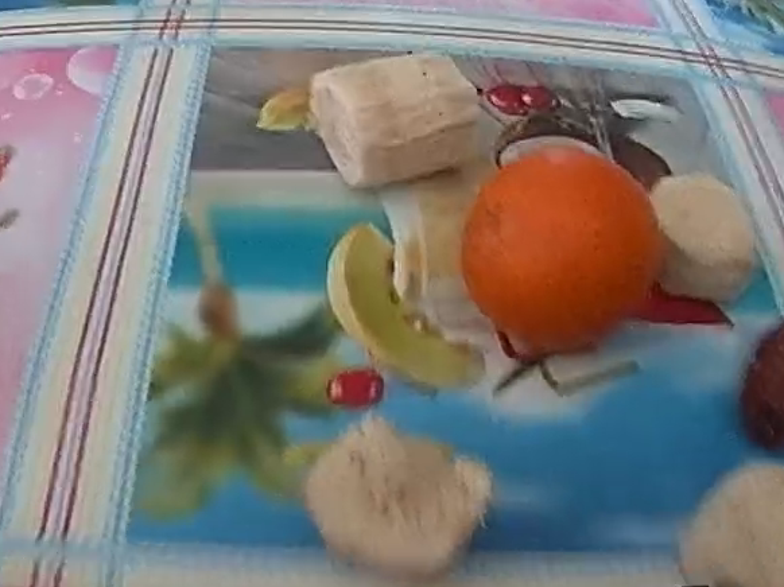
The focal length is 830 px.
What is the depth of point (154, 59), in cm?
19.1
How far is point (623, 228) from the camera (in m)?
0.125
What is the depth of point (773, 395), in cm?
12.5
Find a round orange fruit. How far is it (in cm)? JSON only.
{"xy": [562, 244], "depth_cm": 12.5}
